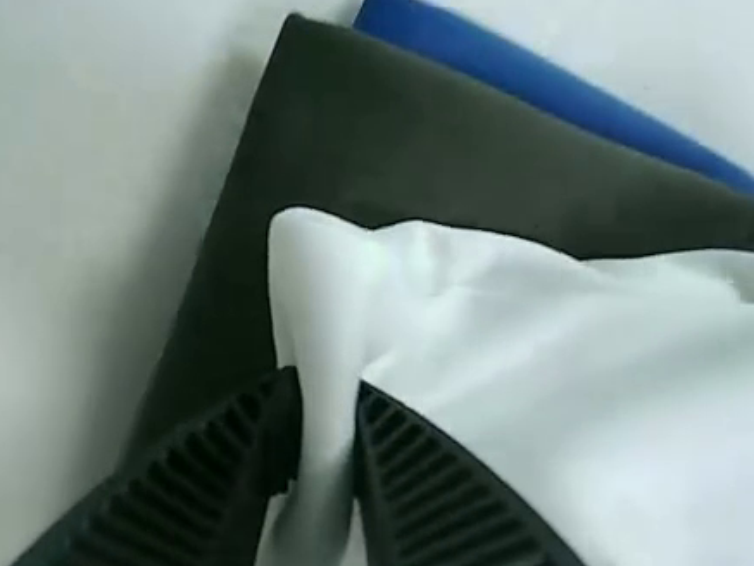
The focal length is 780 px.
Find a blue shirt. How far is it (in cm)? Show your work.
Pixel: (547, 87)
Opposite edges: (362, 2), (746, 170)
Apparent size = sqrt((746 - 362)^2 + (170 - 2)^2) = 419 px
Physical size: about 9.8 cm
Distance = focal length * physical size / apparent size = 780 * 9.8 / 419 = 18.2 cm
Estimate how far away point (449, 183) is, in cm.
15.2
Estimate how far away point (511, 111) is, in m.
0.158
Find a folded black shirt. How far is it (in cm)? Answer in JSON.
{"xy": [359, 147], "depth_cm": 15.0}
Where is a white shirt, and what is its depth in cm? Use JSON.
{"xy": [618, 440], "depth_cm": 14.4}
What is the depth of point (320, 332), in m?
0.130
